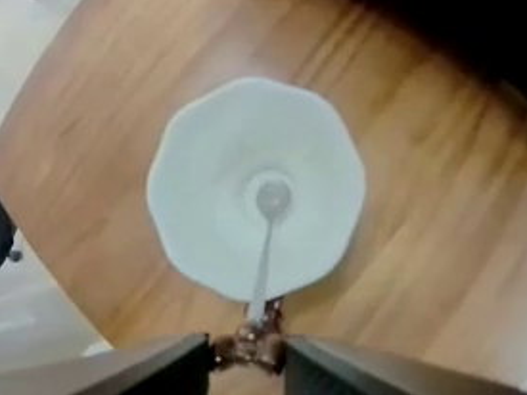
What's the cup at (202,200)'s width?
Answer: 10.3 cm
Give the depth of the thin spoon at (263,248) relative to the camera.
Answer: 13.9 cm
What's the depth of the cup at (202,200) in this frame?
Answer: 14.5 cm
